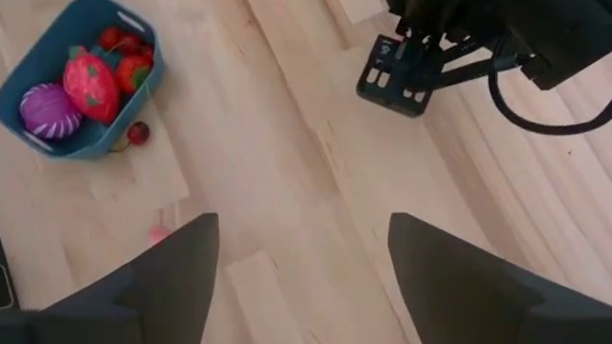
(1) Does the magenta-purple ball near (51, 116) surpass 3 centimetres in width?
Solution: Yes.
(2) How long would a straight line from the red berry near (139, 131) to the magenta-purple ball near (51, 116) be, in cm? Round it. Say it as you would aloud.
Solution: Eight centimetres.
